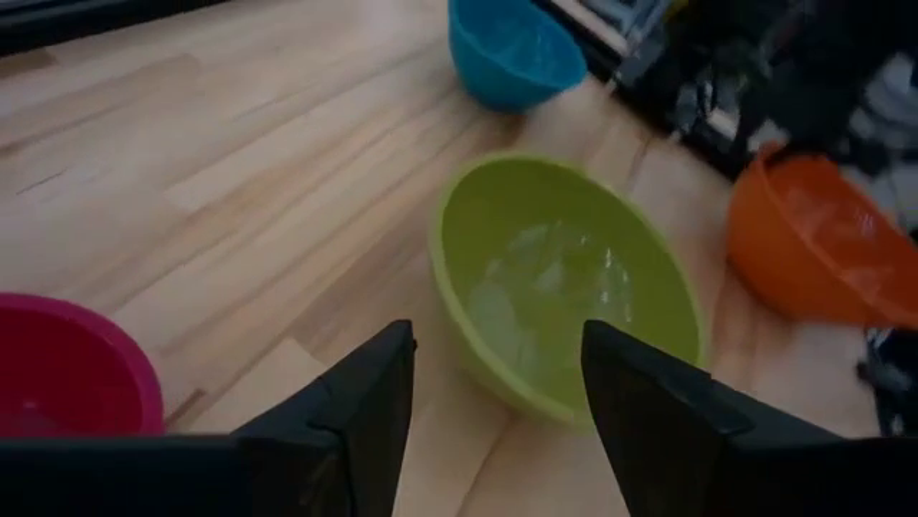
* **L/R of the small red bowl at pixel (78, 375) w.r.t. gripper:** left
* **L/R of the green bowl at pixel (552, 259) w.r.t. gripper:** right
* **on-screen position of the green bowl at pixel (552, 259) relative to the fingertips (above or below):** above
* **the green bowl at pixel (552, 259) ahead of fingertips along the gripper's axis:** 23.1 centimetres
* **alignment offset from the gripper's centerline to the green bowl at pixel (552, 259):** right by 5.7 centimetres, down by 6.1 centimetres
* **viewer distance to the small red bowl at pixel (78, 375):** 19.2 centimetres
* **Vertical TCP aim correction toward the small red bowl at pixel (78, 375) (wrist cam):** down
